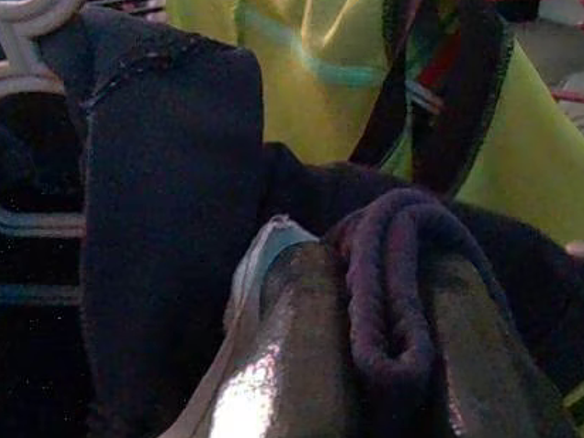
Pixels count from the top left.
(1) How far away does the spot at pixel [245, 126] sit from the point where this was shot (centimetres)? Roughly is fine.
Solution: 13 cm.
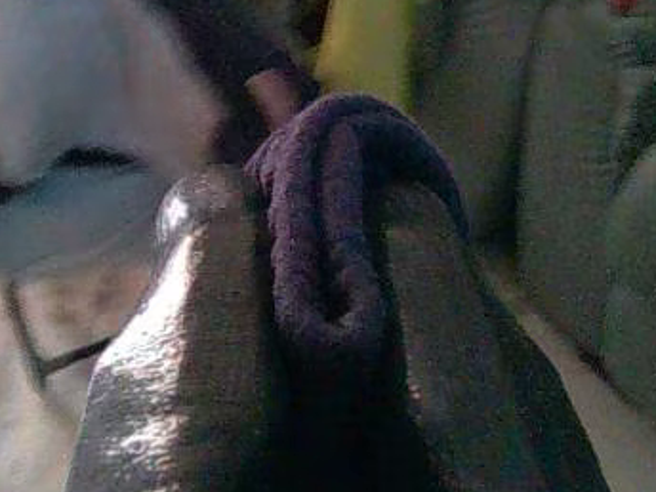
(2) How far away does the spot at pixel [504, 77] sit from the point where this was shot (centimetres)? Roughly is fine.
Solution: 99 cm.
